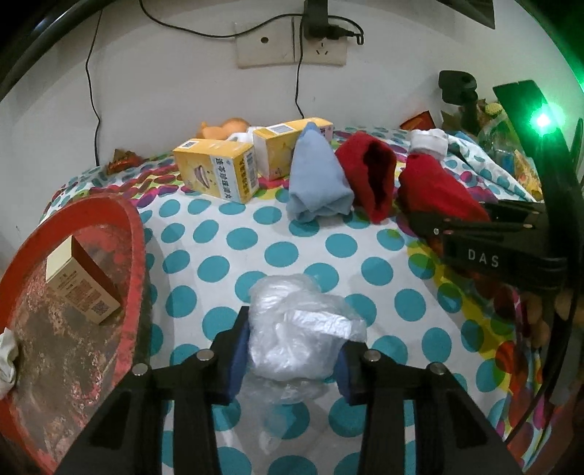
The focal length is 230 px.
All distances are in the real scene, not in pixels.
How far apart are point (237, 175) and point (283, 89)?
224 mm

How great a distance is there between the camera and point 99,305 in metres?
0.116

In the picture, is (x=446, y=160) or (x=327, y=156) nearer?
(x=327, y=156)

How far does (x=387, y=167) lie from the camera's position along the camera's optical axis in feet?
0.509

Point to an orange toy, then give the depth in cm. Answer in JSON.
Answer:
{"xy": [223, 128], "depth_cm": 25.2}

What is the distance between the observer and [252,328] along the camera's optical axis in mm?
100

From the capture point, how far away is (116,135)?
26.7 centimetres

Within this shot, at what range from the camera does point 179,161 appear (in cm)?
20.1

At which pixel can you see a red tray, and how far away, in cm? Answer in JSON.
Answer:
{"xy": [135, 234], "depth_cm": 13.1}

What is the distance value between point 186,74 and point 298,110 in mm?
196

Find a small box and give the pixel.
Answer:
(80,281)

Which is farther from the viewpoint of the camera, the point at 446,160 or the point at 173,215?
the point at 446,160

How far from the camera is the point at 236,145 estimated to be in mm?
182

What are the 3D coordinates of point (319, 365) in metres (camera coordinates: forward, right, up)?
(0.091, 0.014, -0.051)

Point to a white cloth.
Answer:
[7, 354]

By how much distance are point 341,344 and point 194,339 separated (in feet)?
0.289

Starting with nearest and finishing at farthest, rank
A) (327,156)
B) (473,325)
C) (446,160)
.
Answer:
(473,325), (327,156), (446,160)

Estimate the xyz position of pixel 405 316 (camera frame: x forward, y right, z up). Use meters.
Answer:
(0.127, 0.076, -0.042)

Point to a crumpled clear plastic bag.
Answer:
(299,329)

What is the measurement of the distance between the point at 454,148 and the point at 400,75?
0.551ft

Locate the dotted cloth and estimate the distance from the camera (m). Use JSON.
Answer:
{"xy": [234, 263], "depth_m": 0.161}

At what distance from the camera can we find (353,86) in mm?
295

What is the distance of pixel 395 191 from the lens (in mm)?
214
